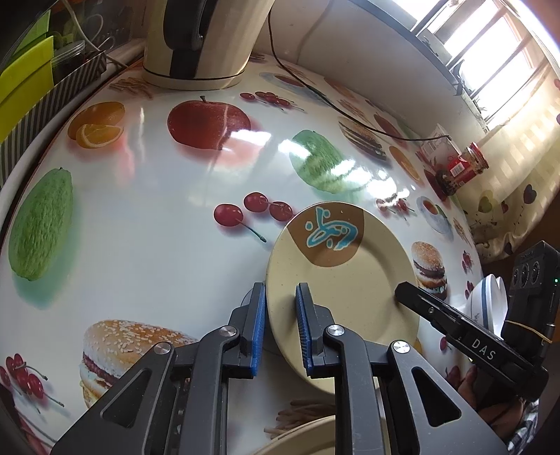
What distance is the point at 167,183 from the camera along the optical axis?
13.7 cm

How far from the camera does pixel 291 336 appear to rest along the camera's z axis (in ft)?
0.37

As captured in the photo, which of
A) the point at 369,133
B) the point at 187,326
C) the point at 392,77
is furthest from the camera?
the point at 392,77

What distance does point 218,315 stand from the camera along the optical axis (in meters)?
0.12

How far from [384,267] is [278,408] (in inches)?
5.54

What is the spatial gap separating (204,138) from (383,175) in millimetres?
226

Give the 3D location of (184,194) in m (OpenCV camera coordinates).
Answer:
(-0.066, -0.029, 0.140)

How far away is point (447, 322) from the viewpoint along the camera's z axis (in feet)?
0.36

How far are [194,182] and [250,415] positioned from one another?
0.536 ft

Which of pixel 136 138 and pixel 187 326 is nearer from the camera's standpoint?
pixel 187 326

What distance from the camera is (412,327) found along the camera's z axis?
0.481 ft

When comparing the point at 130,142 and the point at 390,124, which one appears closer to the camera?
the point at 130,142

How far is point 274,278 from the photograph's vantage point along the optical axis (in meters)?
0.12

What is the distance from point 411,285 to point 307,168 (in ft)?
0.47

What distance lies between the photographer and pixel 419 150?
415 millimetres

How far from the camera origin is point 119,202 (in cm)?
11.7

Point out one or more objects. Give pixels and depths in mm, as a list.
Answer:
- food-print table (158, 210): 128 mm
- beige plate (350, 280): 154 mm

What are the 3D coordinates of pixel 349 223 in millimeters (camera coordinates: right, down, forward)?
(56, -9, 164)
